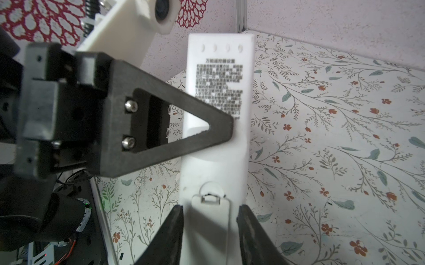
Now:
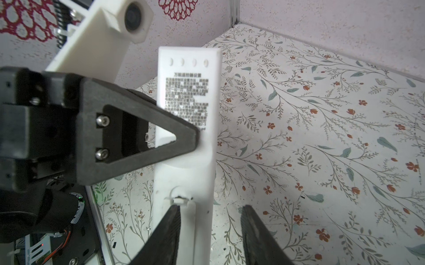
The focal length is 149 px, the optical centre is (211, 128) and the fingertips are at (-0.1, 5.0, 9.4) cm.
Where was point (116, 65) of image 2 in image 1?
[141, 55]
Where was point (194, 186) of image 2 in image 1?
[228, 182]
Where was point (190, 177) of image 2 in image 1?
[222, 172]
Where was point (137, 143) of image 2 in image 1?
[159, 137]
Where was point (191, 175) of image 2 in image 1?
[223, 169]
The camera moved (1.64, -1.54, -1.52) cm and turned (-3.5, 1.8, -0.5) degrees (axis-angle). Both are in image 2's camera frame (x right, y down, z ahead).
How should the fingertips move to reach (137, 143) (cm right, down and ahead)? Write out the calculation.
In image 1: (159, 137)
Lens distortion: small, but non-square pixels can throw off triangulation
Estimated depth ≈ 13.5 cm
Right of the camera ≈ -6.7 cm
Down from the camera ≈ 1.2 cm
From the fingertips = (right, down, depth) - fingertips = (-6.7, 1.2, 13.5) - (-0.1, 5.0, 9.4) = (-6.6, -3.8, 4.1) cm
Is that point where the fingertips would close? no
